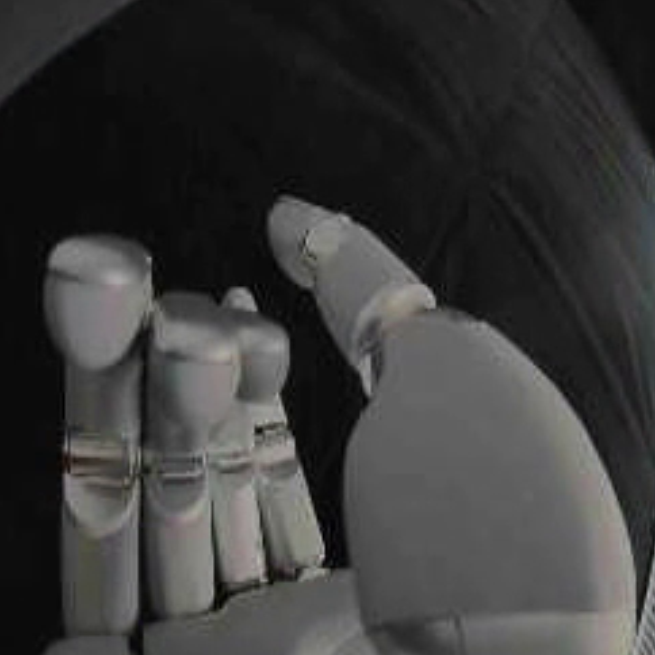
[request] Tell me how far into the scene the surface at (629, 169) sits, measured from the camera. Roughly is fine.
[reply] 148 centimeters
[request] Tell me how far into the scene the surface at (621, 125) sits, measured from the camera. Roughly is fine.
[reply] 153 centimeters
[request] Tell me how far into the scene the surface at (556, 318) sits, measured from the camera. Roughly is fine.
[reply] 99 centimeters
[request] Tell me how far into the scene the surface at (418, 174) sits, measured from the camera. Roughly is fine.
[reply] 85 centimeters
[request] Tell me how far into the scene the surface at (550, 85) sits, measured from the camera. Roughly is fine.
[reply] 122 centimeters
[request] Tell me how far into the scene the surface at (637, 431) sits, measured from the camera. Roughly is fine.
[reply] 116 centimeters
